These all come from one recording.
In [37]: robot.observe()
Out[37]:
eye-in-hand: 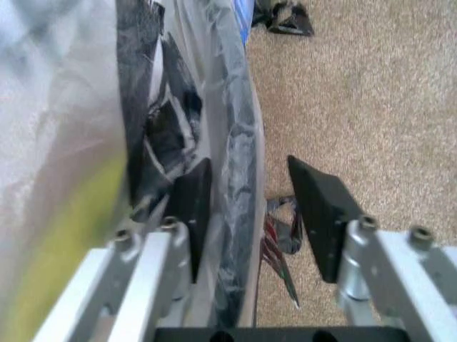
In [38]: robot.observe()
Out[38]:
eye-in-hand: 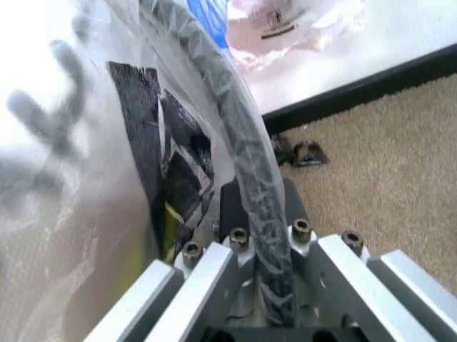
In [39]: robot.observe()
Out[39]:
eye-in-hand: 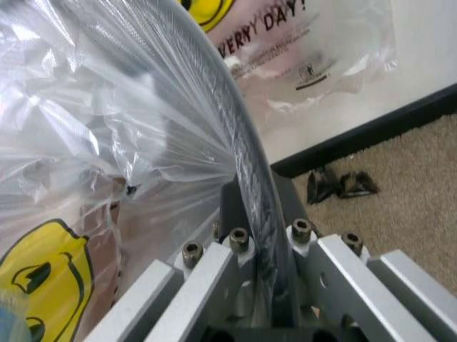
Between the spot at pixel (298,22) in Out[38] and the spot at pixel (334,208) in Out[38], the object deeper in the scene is the spot at pixel (334,208) in Out[38].
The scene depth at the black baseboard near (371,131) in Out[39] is forty-three centimetres.
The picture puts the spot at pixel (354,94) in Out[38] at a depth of forty-three centimetres.
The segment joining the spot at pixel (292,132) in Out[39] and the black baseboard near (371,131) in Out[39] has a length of fourteen centimetres.
